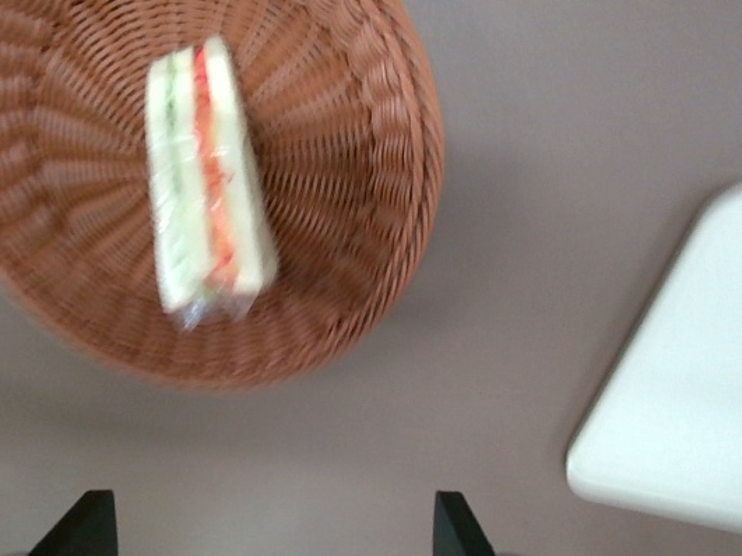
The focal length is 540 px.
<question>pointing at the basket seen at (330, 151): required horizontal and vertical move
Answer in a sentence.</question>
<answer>I'd say 20 millimeters right and 131 millimeters up.</answer>
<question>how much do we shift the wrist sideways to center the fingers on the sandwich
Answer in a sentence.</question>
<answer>That's 45 millimeters left.</answer>
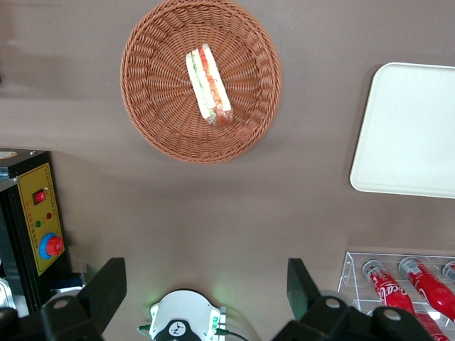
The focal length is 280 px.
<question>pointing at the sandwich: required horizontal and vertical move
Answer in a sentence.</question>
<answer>I'd say 21 millimeters left and 150 millimeters up.</answer>
